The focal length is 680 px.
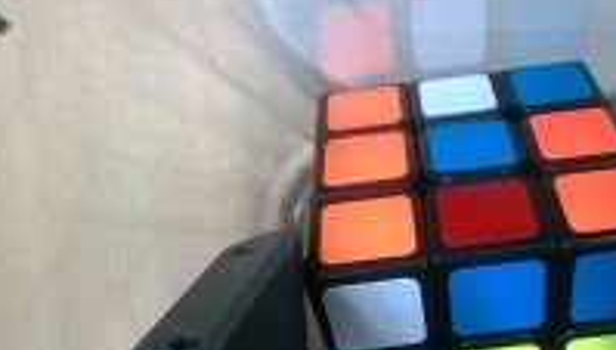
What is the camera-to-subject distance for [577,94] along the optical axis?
0.10 m

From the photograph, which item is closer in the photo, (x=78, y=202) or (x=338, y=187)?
(x=338, y=187)

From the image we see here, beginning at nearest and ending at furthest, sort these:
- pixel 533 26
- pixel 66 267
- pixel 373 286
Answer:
pixel 373 286 → pixel 533 26 → pixel 66 267

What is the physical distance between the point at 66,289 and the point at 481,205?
0.14 m

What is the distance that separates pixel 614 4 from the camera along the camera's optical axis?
0.17m

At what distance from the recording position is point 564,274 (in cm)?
7.6

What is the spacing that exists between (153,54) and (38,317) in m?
0.08

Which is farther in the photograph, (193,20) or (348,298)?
(193,20)

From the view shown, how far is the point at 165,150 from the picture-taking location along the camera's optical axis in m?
0.19

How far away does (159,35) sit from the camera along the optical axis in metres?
0.19

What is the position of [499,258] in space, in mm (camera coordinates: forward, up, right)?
(76, -10, 23)

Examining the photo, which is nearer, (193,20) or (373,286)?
(373,286)

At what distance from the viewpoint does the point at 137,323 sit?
0.623ft

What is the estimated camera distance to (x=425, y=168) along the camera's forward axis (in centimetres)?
9.2

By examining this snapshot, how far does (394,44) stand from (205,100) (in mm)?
52

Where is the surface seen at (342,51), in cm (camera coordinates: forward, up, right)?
(18.3, 3.2, 1.0)

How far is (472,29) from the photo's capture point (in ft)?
0.58

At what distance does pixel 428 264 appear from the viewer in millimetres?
78

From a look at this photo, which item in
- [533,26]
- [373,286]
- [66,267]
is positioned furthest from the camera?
[66,267]

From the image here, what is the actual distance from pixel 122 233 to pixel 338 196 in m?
0.12

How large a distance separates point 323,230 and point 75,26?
0.449 feet

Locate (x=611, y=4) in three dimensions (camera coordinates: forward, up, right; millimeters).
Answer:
(169, 45, 79)
